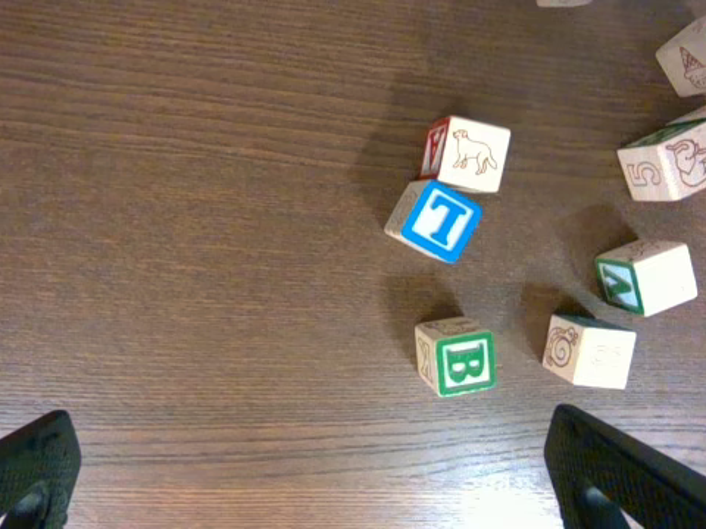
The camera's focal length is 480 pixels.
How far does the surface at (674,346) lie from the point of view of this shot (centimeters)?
29.6
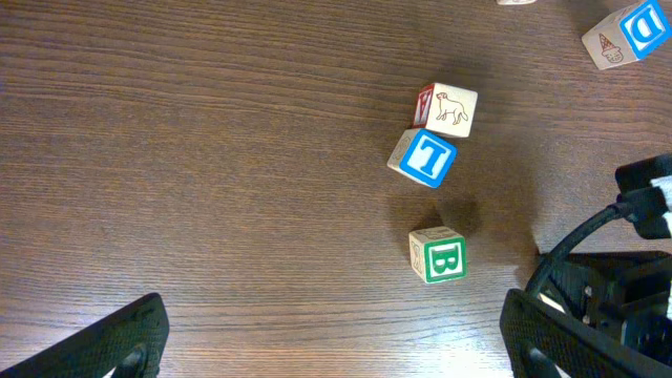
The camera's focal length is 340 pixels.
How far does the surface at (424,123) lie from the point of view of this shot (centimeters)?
22.4
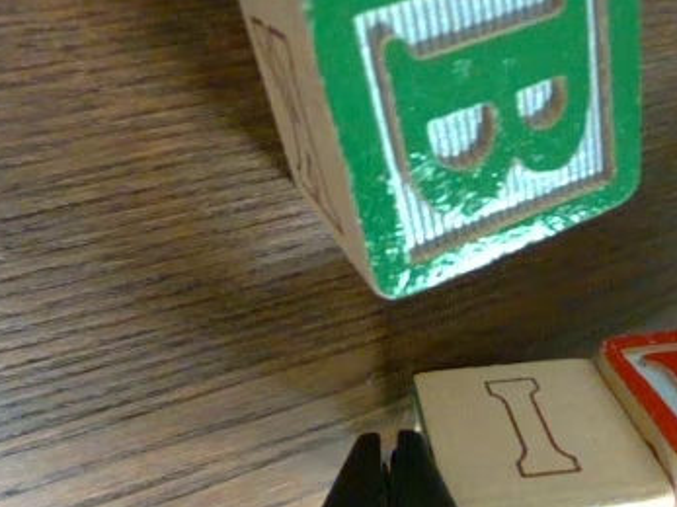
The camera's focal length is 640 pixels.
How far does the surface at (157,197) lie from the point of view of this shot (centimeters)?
8.0
